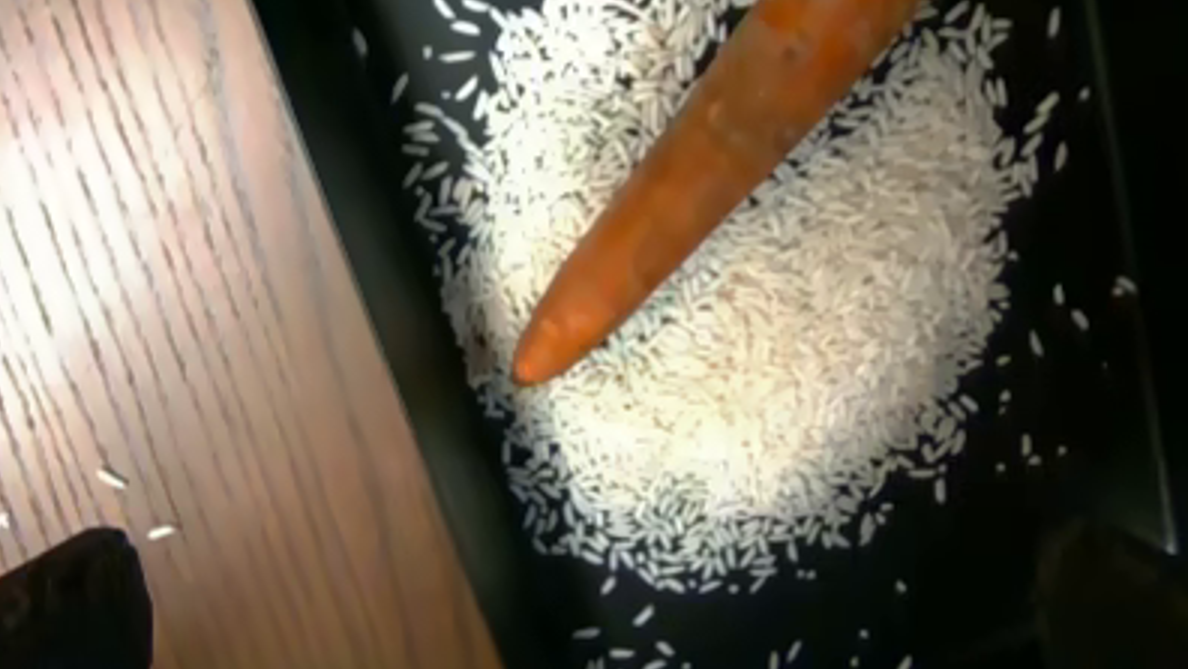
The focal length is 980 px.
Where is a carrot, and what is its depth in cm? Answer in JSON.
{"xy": [829, 16], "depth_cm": 19.4}
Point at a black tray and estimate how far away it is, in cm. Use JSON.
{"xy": [1162, 394], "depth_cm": 25.3}
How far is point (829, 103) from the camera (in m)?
0.203
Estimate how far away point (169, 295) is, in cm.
22.4
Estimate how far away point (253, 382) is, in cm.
23.2
